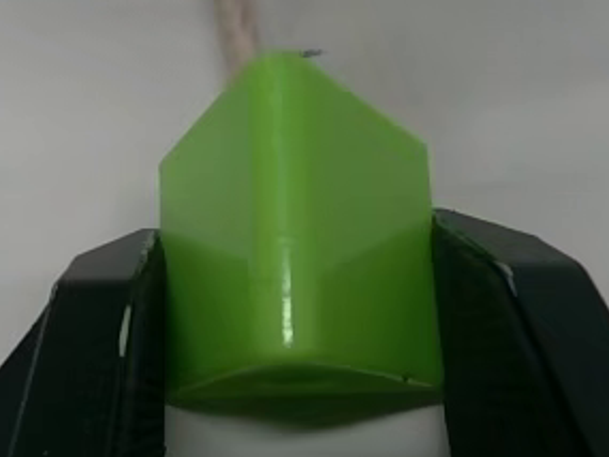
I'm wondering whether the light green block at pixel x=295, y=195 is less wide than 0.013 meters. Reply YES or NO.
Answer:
NO
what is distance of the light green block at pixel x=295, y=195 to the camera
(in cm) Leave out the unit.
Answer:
7.7
